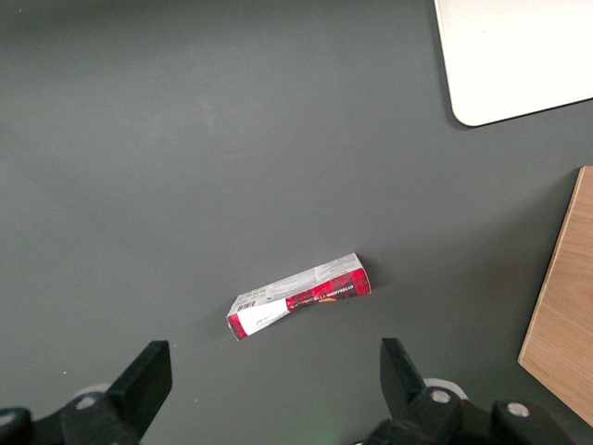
Q1. Does the gap between the lens and the point at (x=77, y=158) exceed 26 cm? (Y/N)
A1. Y

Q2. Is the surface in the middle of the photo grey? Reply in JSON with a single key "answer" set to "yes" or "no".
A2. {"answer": "yes"}

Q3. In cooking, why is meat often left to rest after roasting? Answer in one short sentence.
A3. Resting helps the meat keep its juices when it is cut.

Q4. Depth estimate for the point seen at (x=519, y=55), please. I need it in cm. A rough figure will do.
A4. 55 cm

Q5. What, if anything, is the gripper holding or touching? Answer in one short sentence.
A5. The gripper isn't holding or touching anything.

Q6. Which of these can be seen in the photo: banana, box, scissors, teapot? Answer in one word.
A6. Box

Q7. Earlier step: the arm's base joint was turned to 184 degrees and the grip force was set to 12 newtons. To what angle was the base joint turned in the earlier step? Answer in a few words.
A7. 184 degrees

